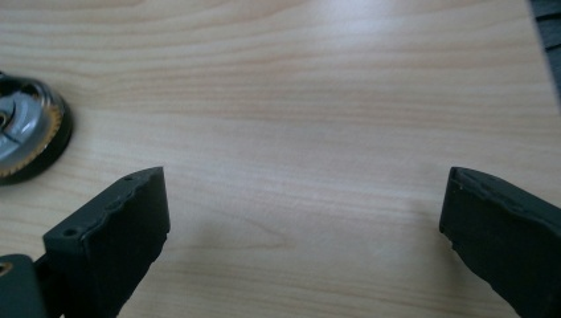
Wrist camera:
<question>Which of the point at (373, 227) and the point at (287, 111) is at the front, depth-wise?</question>
<answer>point at (373, 227)</answer>
<question>I need to know if the point at (433, 74) is closer than 200 millimeters to the camera.</question>
<answer>Yes.</answer>
<question>Estimate how far from the lens the point at (319, 171) is. [mm] Digits only.</question>
<answer>114</answer>
<question>Give me the depth of the point at (82, 49). [mm] Digits only.</question>
<answer>157</answer>
<question>Of the two, the point at (97, 184) and the point at (21, 44), which one is farther back?</question>
<answer>point at (21, 44)</answer>
